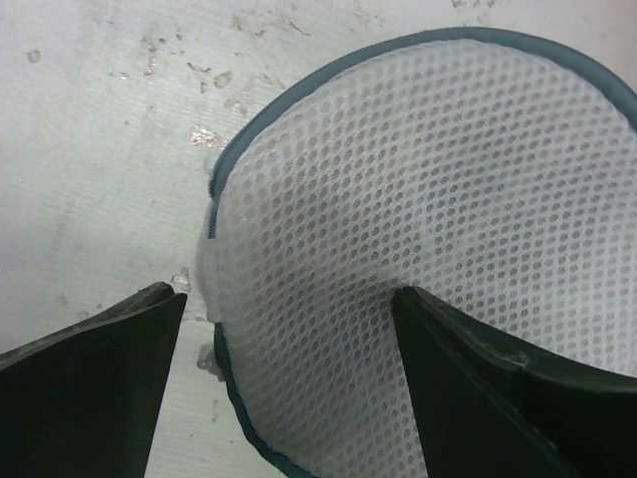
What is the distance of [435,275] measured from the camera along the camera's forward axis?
13.8 cm

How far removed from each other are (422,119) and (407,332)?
0.209ft

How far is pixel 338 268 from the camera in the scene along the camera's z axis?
0.129 m

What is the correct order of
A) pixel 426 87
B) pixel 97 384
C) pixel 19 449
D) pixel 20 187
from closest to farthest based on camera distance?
pixel 19 449
pixel 97 384
pixel 426 87
pixel 20 187

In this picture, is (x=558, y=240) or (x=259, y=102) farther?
(x=259, y=102)

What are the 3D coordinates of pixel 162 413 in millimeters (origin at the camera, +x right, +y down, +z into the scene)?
(-91, 102, 246)

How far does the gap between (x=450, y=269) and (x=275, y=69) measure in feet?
0.503

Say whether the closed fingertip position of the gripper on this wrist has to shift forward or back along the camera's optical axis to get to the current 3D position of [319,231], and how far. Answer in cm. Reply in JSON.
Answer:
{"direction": "back", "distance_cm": 2.4}

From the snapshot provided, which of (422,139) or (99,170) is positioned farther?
(99,170)

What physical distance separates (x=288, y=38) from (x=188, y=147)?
0.080 meters

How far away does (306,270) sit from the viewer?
0.127m

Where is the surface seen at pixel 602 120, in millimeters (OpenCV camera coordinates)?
(87, -36, 136)

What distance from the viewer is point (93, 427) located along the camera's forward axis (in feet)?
0.274

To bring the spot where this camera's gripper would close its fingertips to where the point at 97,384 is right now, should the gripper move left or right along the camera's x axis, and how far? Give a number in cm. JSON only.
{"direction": "left", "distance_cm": 3.4}

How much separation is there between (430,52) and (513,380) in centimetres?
9.2

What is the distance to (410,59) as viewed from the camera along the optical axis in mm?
123

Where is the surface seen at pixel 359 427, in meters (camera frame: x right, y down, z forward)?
(0.013, 0.062, 0.143)

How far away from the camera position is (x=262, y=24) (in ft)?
0.756

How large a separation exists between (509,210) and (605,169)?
33mm

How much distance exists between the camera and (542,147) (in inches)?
5.35

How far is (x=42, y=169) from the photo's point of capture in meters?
0.225

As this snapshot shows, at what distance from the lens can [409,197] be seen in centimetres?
13.2

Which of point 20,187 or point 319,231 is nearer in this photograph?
point 319,231

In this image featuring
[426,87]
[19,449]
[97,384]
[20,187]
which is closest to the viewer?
[19,449]

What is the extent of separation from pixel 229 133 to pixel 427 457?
0.183 metres

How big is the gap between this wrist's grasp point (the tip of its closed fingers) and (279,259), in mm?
28

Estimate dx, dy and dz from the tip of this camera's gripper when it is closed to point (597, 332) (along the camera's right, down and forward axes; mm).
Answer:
(107, 14, 3)
